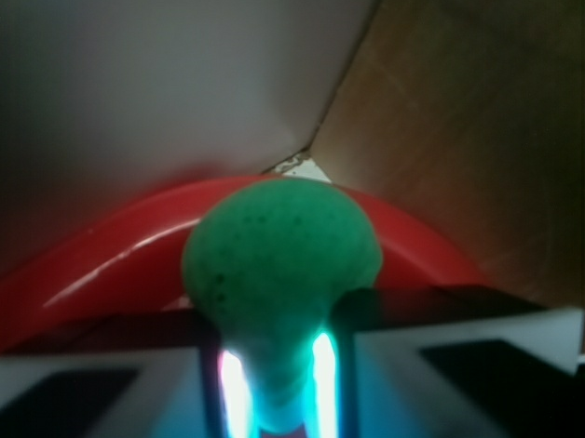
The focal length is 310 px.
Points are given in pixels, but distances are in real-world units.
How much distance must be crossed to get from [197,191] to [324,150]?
0.135ft

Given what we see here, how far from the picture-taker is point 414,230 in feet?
0.223

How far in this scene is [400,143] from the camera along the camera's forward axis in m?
0.066

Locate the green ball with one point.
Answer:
[282,258]

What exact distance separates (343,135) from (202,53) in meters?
0.045

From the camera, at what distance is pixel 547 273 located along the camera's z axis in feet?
0.181

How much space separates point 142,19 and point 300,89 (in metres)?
0.037

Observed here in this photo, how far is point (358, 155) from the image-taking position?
0.079 meters

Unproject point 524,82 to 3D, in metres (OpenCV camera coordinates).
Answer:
(0.033, -0.019, 0.042)

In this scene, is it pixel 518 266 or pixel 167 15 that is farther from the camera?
pixel 518 266

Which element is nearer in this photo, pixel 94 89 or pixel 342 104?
pixel 94 89

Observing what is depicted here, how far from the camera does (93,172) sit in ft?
0.162

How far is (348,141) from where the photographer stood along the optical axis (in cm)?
7.9

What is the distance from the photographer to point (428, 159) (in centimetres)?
6.3

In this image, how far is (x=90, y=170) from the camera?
4.8cm

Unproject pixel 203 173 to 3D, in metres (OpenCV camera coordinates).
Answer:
(-0.021, -0.011, 0.071)

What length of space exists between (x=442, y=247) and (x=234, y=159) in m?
0.052
